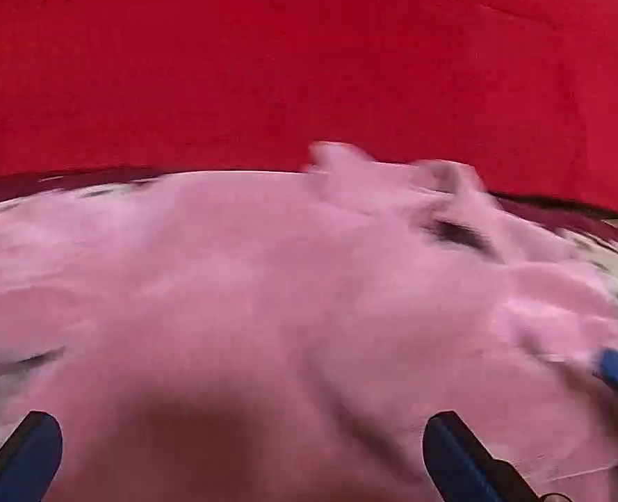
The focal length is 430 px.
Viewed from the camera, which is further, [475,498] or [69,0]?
[69,0]

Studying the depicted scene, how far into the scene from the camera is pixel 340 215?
0.342m

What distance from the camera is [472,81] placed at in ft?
1.595

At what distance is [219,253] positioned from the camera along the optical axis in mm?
296

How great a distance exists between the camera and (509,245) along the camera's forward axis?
30.4 cm

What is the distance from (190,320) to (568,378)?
24.4 cm

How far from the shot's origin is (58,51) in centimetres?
41.3

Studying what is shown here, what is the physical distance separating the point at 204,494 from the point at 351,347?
0.121 metres

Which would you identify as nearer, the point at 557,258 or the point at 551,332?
the point at 551,332

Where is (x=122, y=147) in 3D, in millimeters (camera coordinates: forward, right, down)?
(441, -207, -122)

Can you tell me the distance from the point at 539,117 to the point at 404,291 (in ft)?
1.281

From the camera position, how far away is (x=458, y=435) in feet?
0.318

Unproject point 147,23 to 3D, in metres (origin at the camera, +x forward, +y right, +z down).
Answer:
(0.428, -0.177, -0.276)

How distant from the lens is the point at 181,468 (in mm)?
179

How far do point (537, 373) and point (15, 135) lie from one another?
0.567m

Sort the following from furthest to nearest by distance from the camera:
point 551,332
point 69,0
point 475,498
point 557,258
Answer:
point 69,0 > point 557,258 > point 551,332 > point 475,498

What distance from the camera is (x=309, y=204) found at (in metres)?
0.349

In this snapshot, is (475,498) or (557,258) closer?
(475,498)

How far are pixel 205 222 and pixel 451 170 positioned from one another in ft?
0.764

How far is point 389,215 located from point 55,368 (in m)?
0.268

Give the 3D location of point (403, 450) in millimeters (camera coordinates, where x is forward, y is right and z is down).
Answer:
(200, 52, 101)

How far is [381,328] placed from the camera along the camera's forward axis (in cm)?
26.3

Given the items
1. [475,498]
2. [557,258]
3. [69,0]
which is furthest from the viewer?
[69,0]
